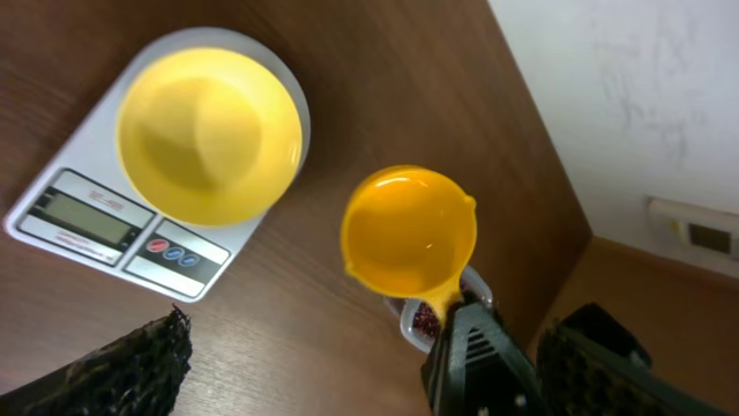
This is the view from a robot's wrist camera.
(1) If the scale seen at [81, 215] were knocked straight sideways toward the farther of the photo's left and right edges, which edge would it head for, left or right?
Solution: Right.
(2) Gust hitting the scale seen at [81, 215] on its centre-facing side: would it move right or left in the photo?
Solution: Left.
